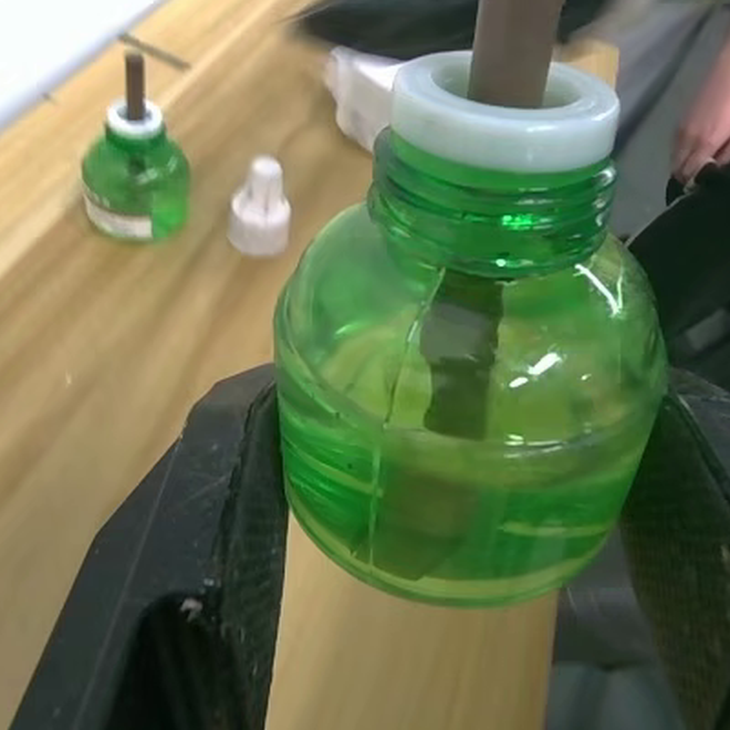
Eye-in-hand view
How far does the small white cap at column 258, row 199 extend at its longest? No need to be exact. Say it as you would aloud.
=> four centimetres
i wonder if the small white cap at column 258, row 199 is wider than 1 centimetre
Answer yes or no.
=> yes
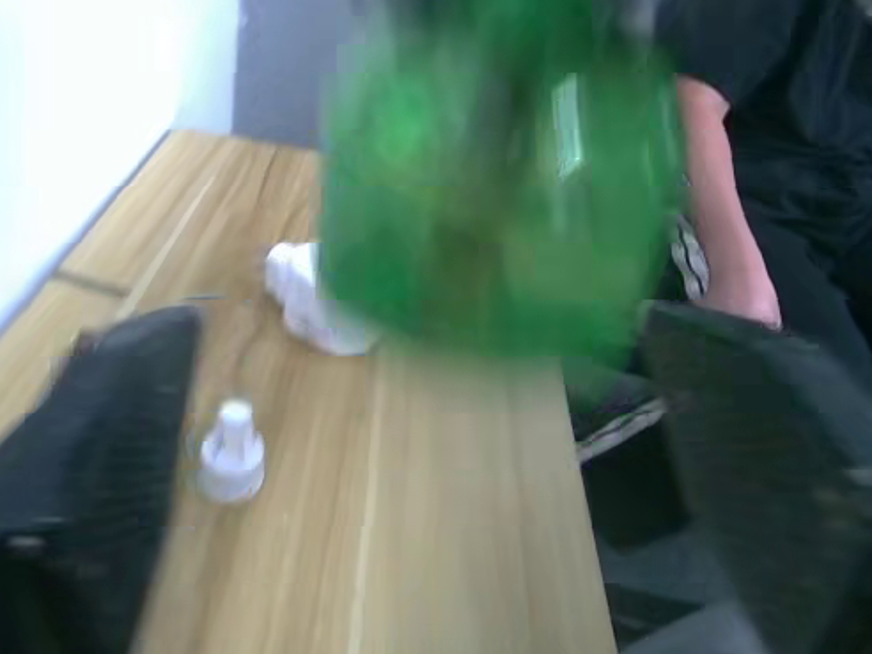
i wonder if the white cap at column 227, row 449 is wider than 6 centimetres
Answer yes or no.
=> no
